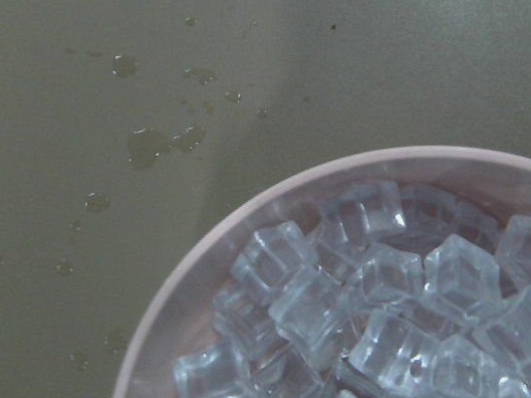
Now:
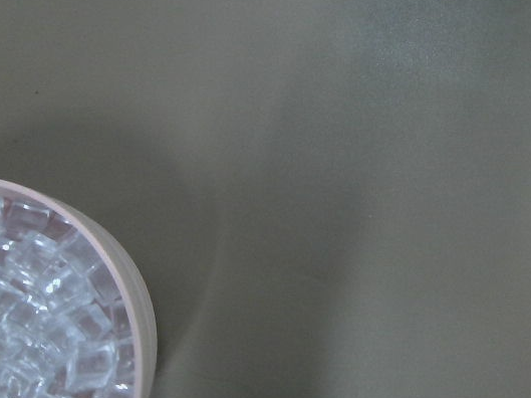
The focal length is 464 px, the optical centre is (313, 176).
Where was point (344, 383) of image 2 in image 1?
out of view
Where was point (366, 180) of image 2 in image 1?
out of view
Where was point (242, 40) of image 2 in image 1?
out of view
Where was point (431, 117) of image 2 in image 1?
out of view
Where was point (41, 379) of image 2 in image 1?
out of view
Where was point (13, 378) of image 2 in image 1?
out of view
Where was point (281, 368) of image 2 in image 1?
out of view
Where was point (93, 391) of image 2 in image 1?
out of view
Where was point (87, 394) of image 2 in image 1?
out of view
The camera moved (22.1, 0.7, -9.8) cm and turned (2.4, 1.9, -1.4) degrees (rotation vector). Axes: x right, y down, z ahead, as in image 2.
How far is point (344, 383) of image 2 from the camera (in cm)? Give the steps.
Same point in image 1: out of view, so can't triangulate
Estimated depth ~ 32.1 cm
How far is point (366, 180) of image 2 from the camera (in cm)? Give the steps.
Same point in image 1: out of view, so can't triangulate
Estimated depth ~ 33.1 cm
